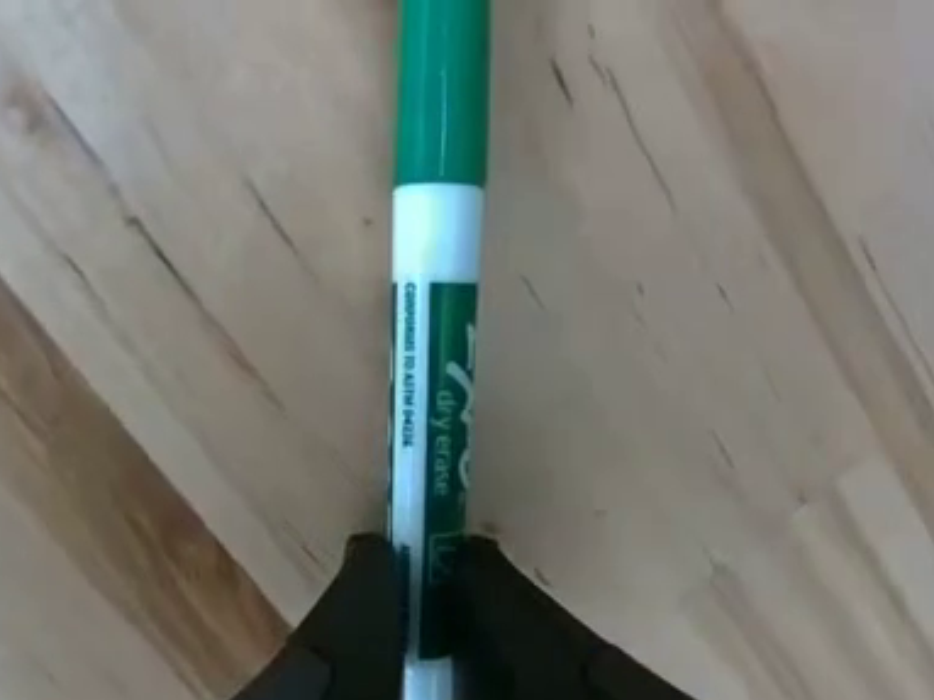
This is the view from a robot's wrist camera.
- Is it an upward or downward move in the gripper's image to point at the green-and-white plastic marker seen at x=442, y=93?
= up
